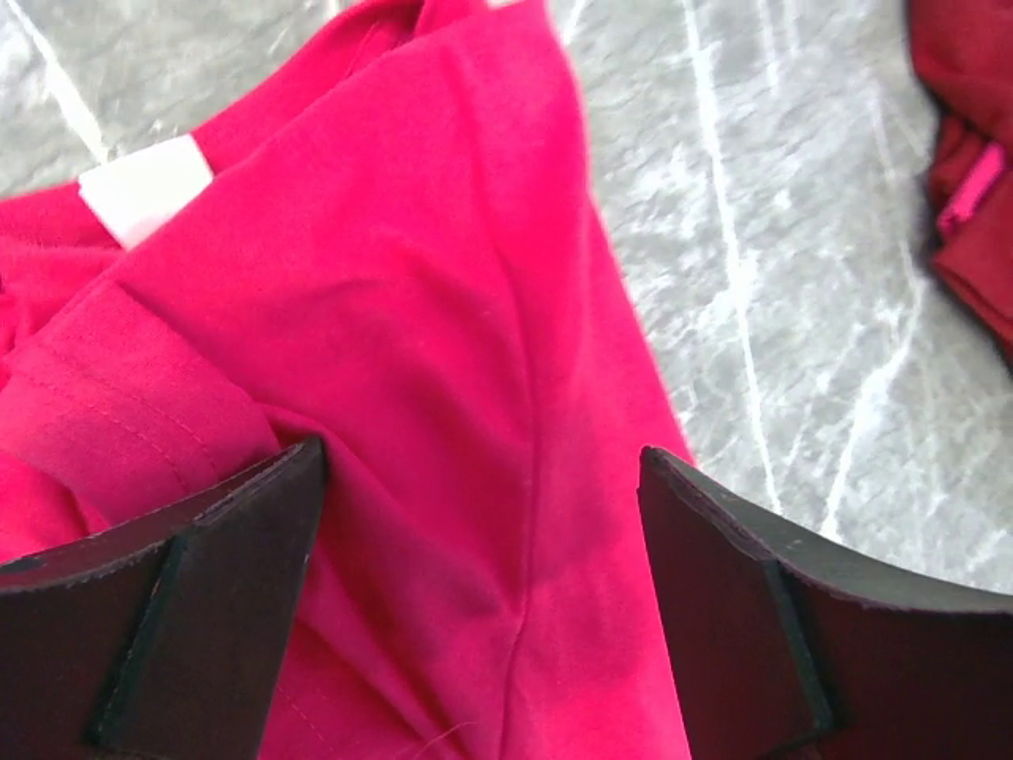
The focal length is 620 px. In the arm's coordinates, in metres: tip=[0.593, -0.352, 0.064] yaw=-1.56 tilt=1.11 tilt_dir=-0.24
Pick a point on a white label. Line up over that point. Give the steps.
White label: at (143, 189)
Going straight down, the gripper lands at: (455, 460)
Offset right in the image ~ -0.079 m
Offset up in the image ~ 0.063 m
Image right, in the arm's axes = (cos(yaw), sin(yaw)) = (cos(-1.56), sin(-1.56)) = (0.011, -1.000)
Image up, in the arm's axes = (-sin(yaw), cos(yaw)) = (1.000, 0.011)
Move = offset right * image right + offset up * image up = -0.079 * (0.011, -1.000) + 0.063 * (1.000, 0.011) = (0.062, 0.080) m
Target = tip + move = (0.593, -0.352) + (0.062, 0.080) = (0.655, -0.272) m
Length of the move = sqrt(0.062**2 + 0.080**2) = 0.101 m
Already lined up (within 0.02 m)? 0.101 >= 0.02, so no
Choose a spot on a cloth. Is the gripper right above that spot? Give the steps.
Cloth: at (388, 284)
Going straight down, the gripper lands at: (455, 460)
Offset right in the image ~ -0.021 m
Offset up in the image ~ 0.044 m
Image right, in the arm's axes = (cos(yaw), sin(yaw)) = (cos(-1.56), sin(-1.56)) = (0.011, -1.000)
Image up, in the arm's axes = (-sin(yaw), cos(yaw)) = (1.000, 0.011)
Move = offset right * image right + offset up * image up = -0.021 * (0.011, -1.000) + 0.044 * (1.000, 0.011) = (0.044, 0.021) m
Target = tip + move = (0.593, -0.352) + (0.044, 0.021) = (0.637, -0.331) m
Length of the move = sqrt(0.044**2 + 0.021**2) = 0.049 m
Lined up (within 0.02 m)? 0.049 >= 0.02, so no
